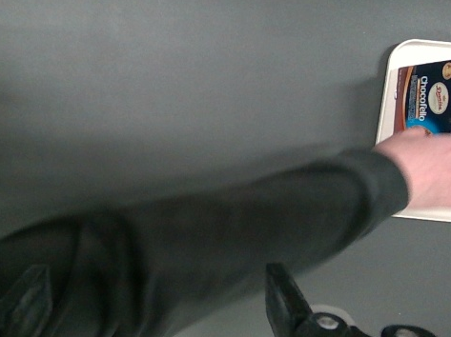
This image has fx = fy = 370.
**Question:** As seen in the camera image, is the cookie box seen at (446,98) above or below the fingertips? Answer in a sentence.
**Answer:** The cookie box seen at (446,98) appears above the fingertips in the camera image.

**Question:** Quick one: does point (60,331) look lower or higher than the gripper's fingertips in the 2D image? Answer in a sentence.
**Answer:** In the 2D image, point (60,331) appears lower than the gripper's fingertips.

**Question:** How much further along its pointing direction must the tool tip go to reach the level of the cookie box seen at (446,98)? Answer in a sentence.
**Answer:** The along-axis distance from the fingertips to the cookie box seen at (446,98) works out to 28.4 cm.

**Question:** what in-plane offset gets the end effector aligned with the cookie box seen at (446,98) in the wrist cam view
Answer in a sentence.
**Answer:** For a straight-on approach to the cookie box seen at (446,98), shift the end effector 32.7 cm right and 6.2 cm up.

